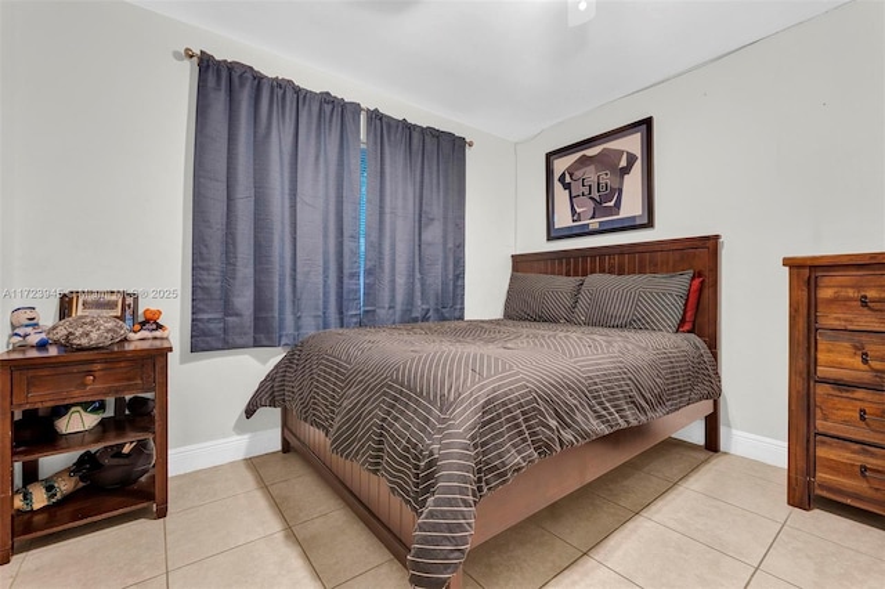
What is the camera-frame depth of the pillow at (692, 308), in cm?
231.4
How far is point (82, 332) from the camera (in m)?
1.463
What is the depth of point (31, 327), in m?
1.568
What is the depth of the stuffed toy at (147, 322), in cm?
179.1
